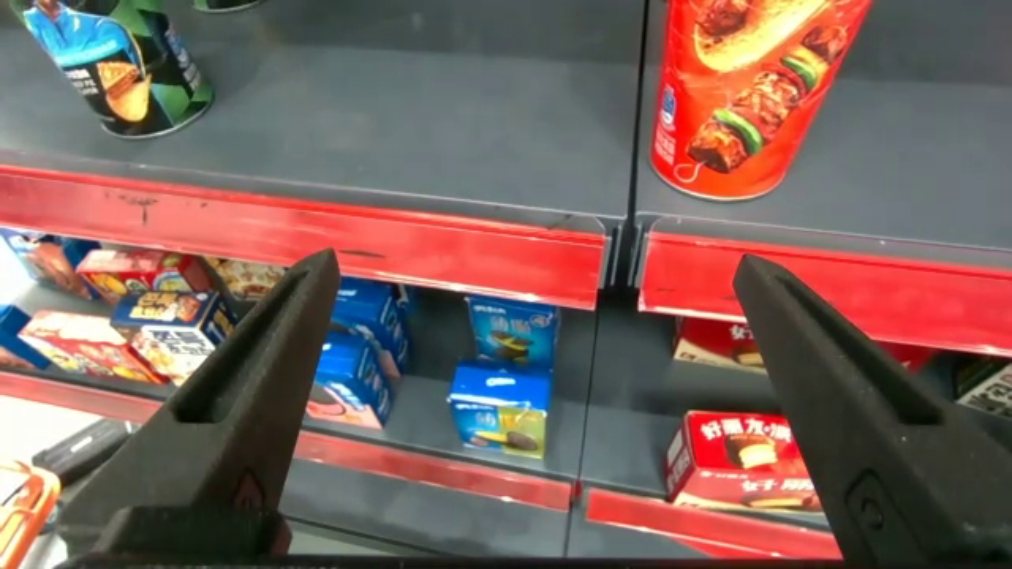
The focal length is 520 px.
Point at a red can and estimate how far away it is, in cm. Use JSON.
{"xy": [753, 49], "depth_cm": 19.1}
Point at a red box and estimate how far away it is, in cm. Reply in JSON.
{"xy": [736, 468], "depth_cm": 44.0}
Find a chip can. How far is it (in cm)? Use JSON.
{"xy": [111, 41], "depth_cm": 26.5}
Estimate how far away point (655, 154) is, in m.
0.256
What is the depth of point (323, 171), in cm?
27.9
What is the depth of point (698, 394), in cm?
57.8
